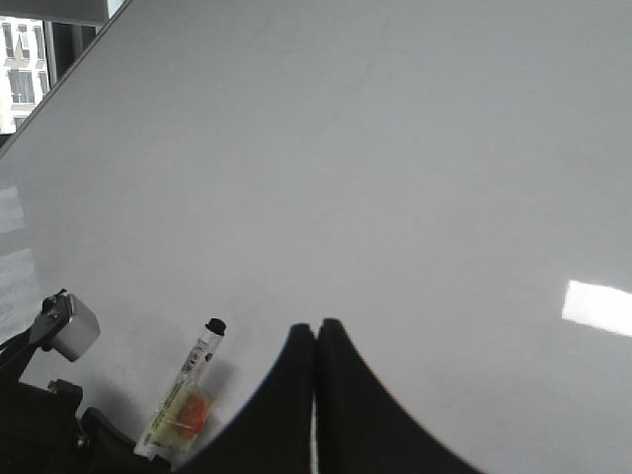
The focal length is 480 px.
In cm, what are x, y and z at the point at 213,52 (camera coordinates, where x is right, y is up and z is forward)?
(-13.9, 22.8, 63.6)

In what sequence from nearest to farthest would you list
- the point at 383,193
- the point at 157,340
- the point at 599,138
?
the point at 599,138, the point at 383,193, the point at 157,340

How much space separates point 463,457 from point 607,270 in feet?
0.463

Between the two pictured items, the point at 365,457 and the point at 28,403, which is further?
the point at 28,403

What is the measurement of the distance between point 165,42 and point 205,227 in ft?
1.241

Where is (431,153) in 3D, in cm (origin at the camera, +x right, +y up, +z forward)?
(9.0, 6.0, 39.4)

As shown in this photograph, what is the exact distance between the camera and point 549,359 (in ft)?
0.937

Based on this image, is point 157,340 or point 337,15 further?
point 337,15

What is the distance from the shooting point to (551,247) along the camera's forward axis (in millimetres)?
316

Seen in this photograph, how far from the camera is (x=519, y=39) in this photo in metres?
0.406

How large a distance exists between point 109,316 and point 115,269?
0.056 metres

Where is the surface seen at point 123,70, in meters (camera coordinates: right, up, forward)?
(-0.295, 0.235, 0.735)

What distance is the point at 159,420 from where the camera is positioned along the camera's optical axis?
335 mm

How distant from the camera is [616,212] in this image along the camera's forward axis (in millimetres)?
307

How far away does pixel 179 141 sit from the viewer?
0.576 meters

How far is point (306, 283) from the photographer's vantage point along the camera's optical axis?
39.1 centimetres

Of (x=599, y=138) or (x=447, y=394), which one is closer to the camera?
(x=447, y=394)

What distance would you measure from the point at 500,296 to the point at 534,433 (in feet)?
0.270

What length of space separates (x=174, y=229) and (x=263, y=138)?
0.432ft

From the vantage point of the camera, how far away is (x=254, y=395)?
3.24 inches

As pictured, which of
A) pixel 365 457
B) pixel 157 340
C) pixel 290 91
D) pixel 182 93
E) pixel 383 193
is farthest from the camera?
pixel 182 93

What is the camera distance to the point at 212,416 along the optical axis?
1.215ft

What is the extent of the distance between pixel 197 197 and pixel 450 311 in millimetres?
298
